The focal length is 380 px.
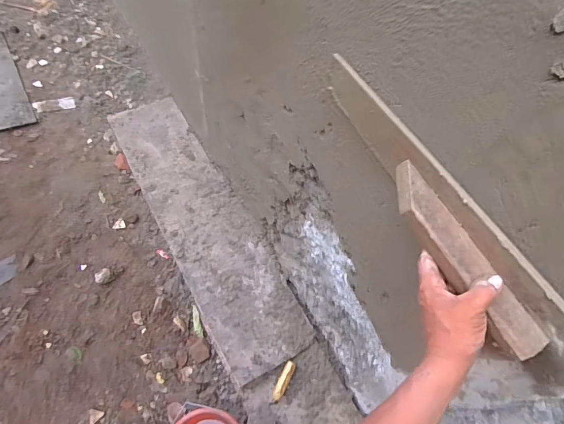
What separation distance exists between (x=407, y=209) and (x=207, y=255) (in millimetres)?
1034

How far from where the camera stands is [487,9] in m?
0.362

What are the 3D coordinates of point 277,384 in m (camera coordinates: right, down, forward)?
(-0.015, 0.560, 1.243)

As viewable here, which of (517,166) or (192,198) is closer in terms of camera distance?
(517,166)

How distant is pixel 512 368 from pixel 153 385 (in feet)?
3.577

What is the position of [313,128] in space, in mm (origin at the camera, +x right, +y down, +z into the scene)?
(62, -164, 750)

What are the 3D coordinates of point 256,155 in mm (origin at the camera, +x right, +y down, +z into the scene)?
(-77, -166, 1118)

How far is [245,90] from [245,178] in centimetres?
42.4

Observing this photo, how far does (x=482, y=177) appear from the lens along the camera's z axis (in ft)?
1.461

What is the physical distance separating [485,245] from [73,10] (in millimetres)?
2407

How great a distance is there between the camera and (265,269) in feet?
4.619

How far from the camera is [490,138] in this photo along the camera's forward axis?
0.418 m

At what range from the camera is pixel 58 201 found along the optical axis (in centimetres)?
149.3

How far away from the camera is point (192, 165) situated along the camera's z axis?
5.147ft

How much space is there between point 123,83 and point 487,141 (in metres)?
1.820

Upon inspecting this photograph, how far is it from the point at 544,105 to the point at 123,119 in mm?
1661

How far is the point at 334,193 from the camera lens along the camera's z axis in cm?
79.5

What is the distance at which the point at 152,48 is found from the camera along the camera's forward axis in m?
1.846

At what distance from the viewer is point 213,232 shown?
1.472 metres

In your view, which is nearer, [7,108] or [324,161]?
[324,161]

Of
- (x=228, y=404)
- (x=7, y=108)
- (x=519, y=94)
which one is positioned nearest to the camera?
(x=519, y=94)

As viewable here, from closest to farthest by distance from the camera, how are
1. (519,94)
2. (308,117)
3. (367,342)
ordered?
1. (519,94)
2. (308,117)
3. (367,342)

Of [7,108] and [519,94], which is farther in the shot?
[7,108]
